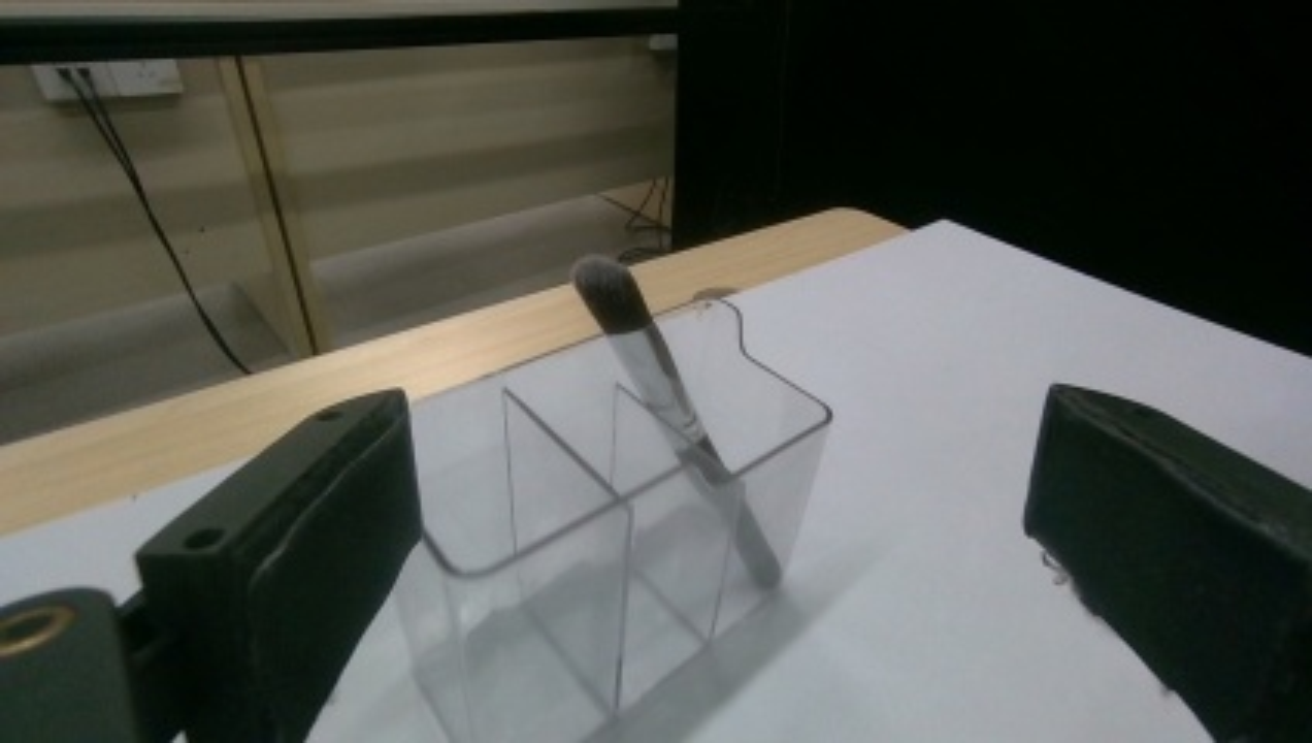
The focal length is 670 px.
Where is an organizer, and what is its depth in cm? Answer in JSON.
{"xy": [608, 549], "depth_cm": 15.9}
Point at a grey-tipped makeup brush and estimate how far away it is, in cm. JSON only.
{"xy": [604, 280], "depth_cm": 19.0}
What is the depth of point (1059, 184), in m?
0.945
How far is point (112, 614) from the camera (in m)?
0.056
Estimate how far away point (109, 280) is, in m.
1.109
